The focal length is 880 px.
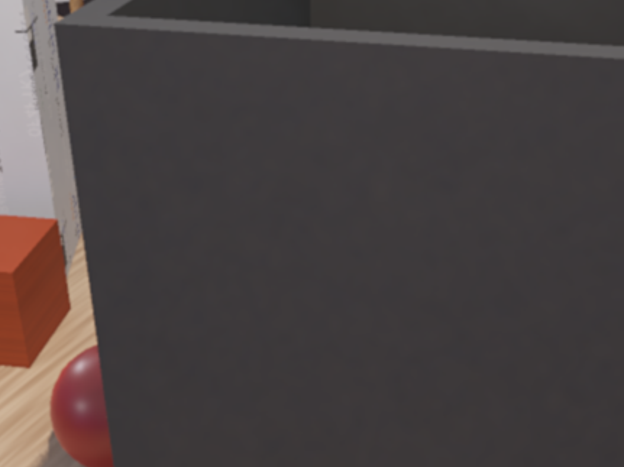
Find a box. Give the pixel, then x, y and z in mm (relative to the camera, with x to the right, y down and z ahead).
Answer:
(16,88), at (-159, -78, 473)

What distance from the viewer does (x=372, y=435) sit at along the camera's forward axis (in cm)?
26.9

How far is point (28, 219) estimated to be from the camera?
0.481m

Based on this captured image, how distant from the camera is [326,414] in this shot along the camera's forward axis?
10.59 inches

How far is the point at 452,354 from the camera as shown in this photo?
250mm

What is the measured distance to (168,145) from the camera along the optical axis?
0.776 ft

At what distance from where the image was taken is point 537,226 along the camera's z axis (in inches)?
8.92

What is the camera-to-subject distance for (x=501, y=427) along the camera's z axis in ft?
0.847
